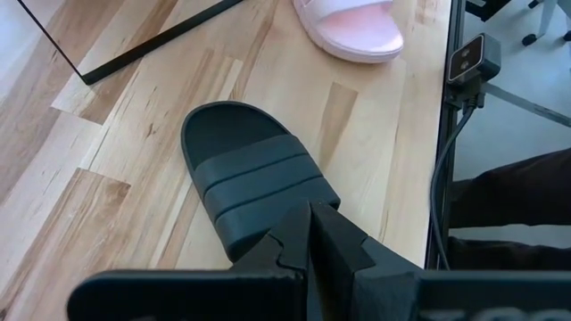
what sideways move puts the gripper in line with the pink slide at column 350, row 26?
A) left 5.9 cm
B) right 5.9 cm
B
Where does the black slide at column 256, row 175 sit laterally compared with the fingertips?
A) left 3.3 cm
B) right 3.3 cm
A
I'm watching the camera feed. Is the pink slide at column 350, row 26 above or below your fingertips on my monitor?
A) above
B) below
A
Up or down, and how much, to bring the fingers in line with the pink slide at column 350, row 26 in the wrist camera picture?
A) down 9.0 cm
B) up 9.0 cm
B
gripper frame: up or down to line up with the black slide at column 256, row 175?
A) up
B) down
B
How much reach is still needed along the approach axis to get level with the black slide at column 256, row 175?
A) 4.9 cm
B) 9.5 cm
B
